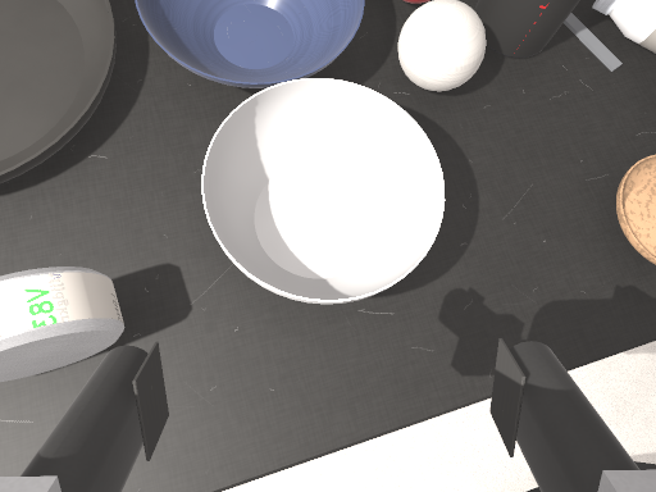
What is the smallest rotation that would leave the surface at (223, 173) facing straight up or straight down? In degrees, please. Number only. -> 68
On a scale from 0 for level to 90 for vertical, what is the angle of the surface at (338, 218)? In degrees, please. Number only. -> 0
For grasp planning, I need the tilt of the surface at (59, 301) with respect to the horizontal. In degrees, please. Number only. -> 37
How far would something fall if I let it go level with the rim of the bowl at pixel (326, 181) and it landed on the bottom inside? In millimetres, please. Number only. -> 58
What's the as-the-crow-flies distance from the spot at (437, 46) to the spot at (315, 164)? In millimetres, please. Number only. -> 114
